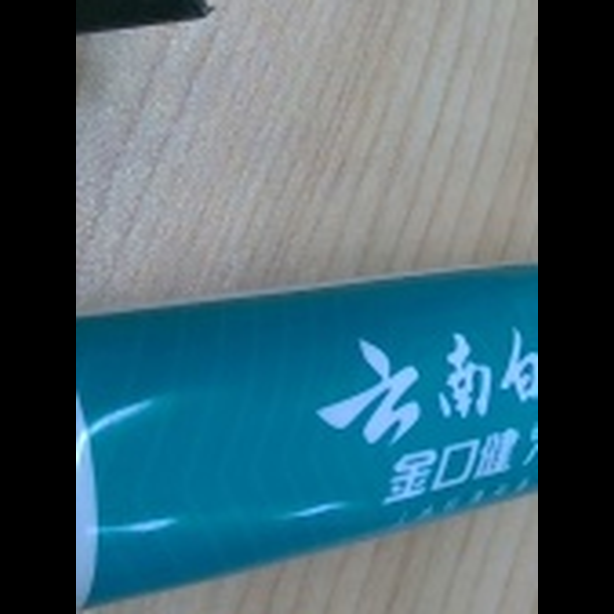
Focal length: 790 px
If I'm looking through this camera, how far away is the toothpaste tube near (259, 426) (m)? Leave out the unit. 0.081
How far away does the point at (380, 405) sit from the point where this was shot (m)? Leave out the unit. 0.090
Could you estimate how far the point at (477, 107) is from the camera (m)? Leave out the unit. 0.135
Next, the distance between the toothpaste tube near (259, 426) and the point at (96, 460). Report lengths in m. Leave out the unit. 0.018
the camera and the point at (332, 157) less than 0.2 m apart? Yes
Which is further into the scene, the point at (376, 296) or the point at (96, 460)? point at (376, 296)
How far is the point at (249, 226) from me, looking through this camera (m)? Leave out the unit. 0.112
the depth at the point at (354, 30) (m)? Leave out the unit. 0.123
